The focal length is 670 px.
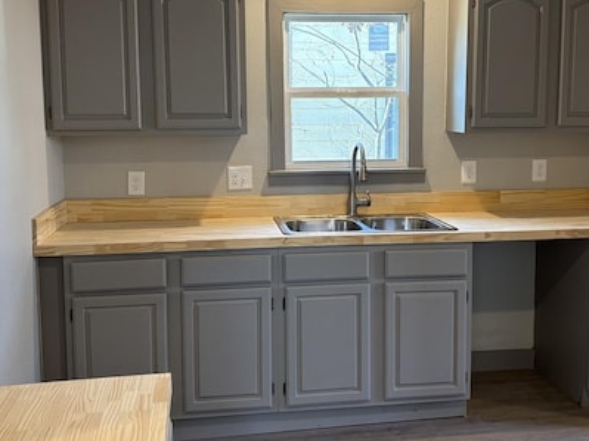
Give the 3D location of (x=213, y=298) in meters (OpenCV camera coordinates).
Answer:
(-0.34, 0.33, 2.88)

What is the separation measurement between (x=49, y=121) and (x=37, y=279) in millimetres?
686

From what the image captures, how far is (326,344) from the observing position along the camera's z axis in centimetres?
298

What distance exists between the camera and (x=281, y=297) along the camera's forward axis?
292 centimetres

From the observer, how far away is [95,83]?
296 centimetres

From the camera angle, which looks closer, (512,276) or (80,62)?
(80,62)

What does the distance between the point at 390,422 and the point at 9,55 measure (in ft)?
7.35

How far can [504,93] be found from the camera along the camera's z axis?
318 cm

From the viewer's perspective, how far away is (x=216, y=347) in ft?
9.58

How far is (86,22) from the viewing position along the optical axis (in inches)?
115

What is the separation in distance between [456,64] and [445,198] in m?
0.71

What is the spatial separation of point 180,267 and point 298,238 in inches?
20.1

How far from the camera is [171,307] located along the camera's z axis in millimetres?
2879

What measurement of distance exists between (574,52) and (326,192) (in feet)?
4.58

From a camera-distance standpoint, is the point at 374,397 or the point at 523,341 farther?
the point at 523,341

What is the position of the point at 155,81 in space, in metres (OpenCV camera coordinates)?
(-0.62, -0.63, 3.01)

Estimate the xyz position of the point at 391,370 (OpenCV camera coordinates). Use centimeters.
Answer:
(44, 67, 304)

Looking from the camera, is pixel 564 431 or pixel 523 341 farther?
pixel 523 341

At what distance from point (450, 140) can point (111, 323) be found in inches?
75.1

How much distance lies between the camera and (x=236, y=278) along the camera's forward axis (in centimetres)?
288

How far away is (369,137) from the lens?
3494mm
